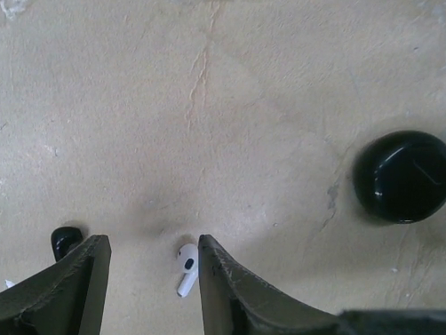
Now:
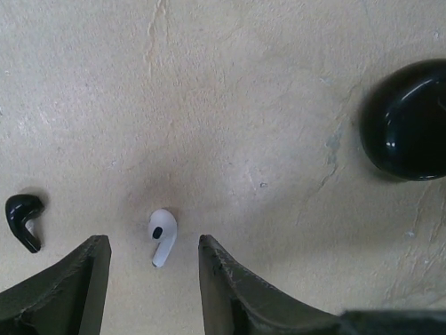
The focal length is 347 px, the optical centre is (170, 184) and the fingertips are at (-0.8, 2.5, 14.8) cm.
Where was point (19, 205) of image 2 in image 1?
[63, 237]
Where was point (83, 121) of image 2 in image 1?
[128, 165]
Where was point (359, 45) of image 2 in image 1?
[352, 116]
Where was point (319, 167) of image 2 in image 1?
[321, 211]
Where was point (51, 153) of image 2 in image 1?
[96, 191]
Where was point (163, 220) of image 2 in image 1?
[191, 253]
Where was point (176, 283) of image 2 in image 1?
[196, 313]
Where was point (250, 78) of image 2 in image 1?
[268, 137]
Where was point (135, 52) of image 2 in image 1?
[178, 111]
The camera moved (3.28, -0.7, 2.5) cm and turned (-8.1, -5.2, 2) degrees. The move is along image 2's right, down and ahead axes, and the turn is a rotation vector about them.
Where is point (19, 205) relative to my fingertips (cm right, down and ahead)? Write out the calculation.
Match in image 1: (63, 237)
Lens distortion: small
With the camera's turn undone = (63, 237) rotated by (8.1, 5.2, -2) degrees = (99, 190)
Parallax in x = 99 - 19 = 80 px
Pixels from centre = 99 - 170 = -71 px
Depth = (focal length × move right - pixels from centre × move ahead) / parallax = (347 × 3.28 - (-71) × 2.5) / 80 = (1138.16 - (-177.5)) / 80 = 1315.66 / 80 = 16.4 cm
Right of the camera = (x - centre x) × depth / focal length = (19 - 170) × 16.4 / 347 = -7.1 cm
Down from the camera = (y - centre y) × depth / focal length = (205 - 184) × 16.4 / 347 = 1.0 cm
Offset = (right, down, depth) - fingertips = (-7.1, 1.0, 16.4) - (-0.8, 2.5, 14.8) = (-6.3, -1.5, 1.6) cm
Would closing now pinch that exact spot? no
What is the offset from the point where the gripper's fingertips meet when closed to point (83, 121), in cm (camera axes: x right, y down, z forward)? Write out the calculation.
Match in image 1: (128, 165)
Lens distortion: small
With the camera's turn undone = (128, 165) rotated by (8.1, 5.2, -2) degrees = (158, 116)
Parallax in x = 158 - 83 = 75 px
Pixels from centre = 158 - 170 = -12 px
Depth = (focal length × move right - pixels from centre × move ahead) / parallax = (347 × 3.28 - (-12) × 2.5) / 75 = (1138.16 - (-30)) / 75 = 1168.16 / 75 = 15.6 cm
Right of the camera = (x - centre x) × depth / focal length = (83 - 170) × 15.6 / 347 = -3.9 cm
Down from the camera = (y - centre y) × depth / focal length = (121 - 184) × 15.6 / 347 = -2.8 cm
Offset = (right, down, depth) - fingertips = (-3.9, -2.8, 15.6) - (-0.8, 2.5, 14.8) = (-3.1, -5.3, 0.8) cm
Would closing now pinch that exact spot? no
